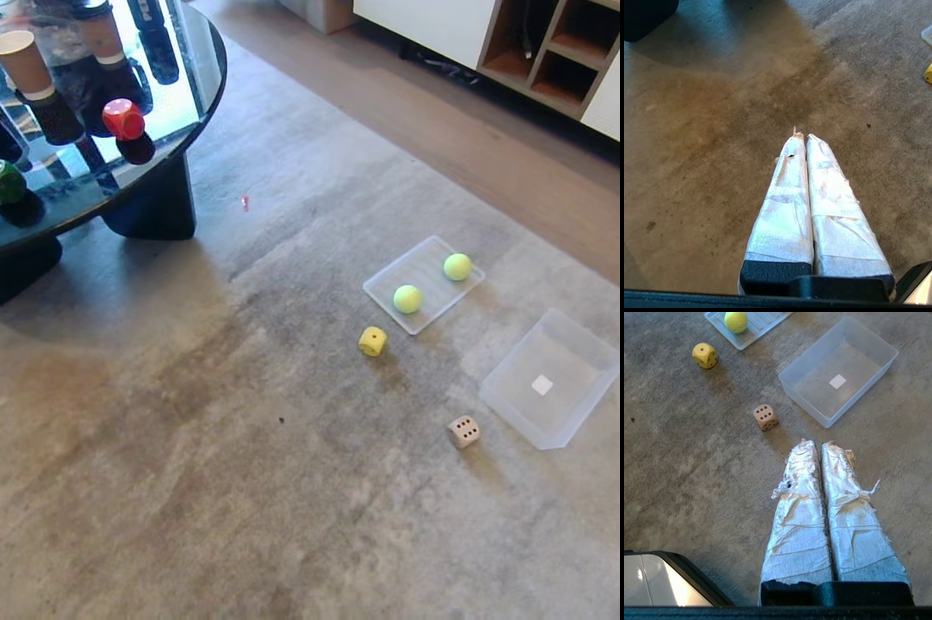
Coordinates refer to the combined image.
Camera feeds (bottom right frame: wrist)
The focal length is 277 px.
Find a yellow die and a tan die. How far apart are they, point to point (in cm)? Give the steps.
Yellow die: at (705, 356), depth: about 74.1 cm
Tan die: at (766, 416), depth: about 68.0 cm
Difference across the image: about 24.6 cm
Depth difference = 74.1 - 68.0 = 6.1 cm
Distance = sqrt(difference across the image^2 + depth difference^2) = sqrt(24.6^2 + 6.1^2) = 25.3 cm
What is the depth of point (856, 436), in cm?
70.9
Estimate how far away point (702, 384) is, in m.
0.77
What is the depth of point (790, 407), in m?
0.74
